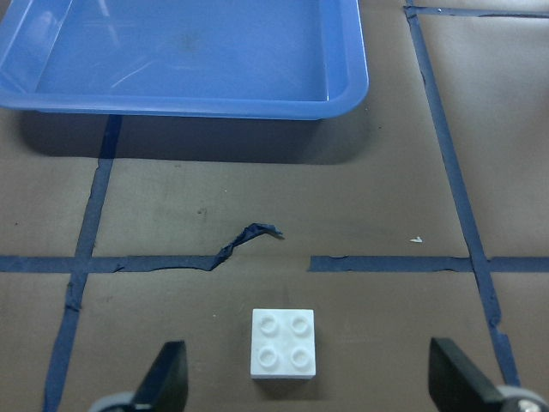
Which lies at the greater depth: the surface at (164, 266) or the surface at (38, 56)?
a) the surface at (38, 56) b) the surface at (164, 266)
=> a)
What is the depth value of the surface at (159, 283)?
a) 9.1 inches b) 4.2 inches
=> a)
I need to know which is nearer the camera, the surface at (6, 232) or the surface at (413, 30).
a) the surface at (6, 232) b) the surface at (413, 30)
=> a)
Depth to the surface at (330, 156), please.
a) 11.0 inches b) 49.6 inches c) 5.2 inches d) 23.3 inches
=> a)
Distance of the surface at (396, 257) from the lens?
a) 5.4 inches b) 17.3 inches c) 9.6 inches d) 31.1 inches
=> c)
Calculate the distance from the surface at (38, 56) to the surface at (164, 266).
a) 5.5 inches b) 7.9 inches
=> b)
